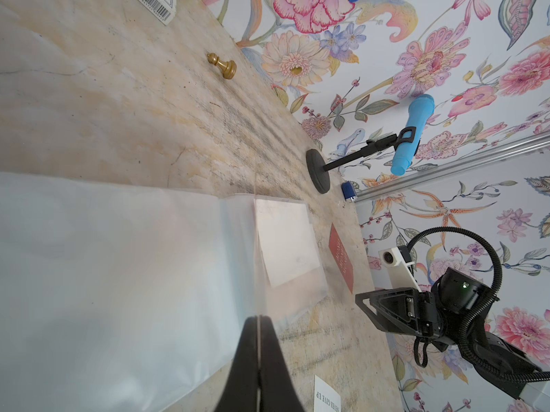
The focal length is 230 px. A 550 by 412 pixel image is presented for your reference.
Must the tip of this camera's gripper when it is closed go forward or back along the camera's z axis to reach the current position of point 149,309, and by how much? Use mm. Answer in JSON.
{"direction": "forward", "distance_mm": 66}

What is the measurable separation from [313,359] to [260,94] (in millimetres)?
425

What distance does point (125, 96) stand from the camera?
190 mm

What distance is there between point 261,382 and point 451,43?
613 mm

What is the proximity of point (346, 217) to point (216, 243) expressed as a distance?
1.950 feet

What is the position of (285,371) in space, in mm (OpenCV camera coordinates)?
(3, 45, 68)

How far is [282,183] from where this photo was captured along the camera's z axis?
412mm

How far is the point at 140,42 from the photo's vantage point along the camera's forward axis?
0.718ft

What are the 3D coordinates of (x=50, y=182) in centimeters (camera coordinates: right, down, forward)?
(-13.6, -1.3, 13.1)

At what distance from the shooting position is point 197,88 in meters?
0.28

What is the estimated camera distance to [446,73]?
1.683ft

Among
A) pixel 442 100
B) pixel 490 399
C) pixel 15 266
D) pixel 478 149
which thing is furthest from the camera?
pixel 478 149

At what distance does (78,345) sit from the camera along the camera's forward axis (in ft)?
0.41

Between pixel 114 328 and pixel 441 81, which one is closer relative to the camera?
pixel 114 328

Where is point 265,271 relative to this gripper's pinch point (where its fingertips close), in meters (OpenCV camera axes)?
(-0.005, 0.017, 0.152)

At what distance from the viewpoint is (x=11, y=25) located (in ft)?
0.43

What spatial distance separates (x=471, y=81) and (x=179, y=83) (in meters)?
0.63

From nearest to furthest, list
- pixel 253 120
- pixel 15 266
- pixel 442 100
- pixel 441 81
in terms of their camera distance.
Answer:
pixel 15 266 → pixel 253 120 → pixel 441 81 → pixel 442 100

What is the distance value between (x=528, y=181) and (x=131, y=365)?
1061 millimetres

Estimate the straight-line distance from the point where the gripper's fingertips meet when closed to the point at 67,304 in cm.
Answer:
11.4

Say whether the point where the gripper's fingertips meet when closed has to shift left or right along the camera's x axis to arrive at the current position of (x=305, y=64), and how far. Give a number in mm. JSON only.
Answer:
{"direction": "right", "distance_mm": 66}

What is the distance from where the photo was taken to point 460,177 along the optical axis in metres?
0.84

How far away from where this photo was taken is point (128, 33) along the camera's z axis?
209 millimetres

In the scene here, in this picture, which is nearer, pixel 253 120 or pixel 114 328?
pixel 114 328

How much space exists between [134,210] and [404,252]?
45.8 centimetres

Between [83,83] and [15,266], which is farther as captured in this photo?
[83,83]

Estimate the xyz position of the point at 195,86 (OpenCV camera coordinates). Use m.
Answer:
(-0.098, -0.138, 0.275)
